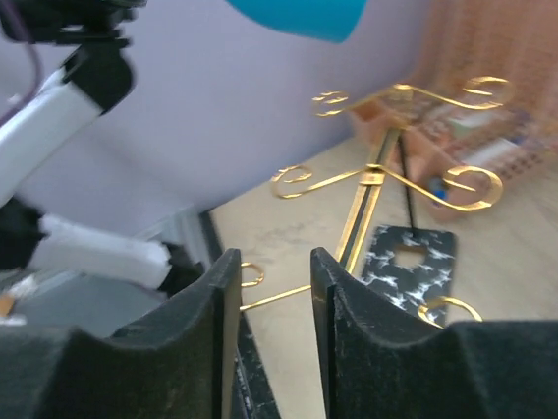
* **camera depth of point (229, 283):** 12.0 cm
* **point (360, 88) distance to camera:** 90.7 cm
* **deeper of point (424, 209) and point (95, 389):** point (424, 209)
* **sensor-to-point (442, 132) distance:** 77.5 cm
* **point (357, 193) distance from lens:** 80.3 cm
* **point (200, 319) camera distance:** 8.6 cm
* **point-to-point distance point (200, 319)–point (95, 389):** 4.1 cm
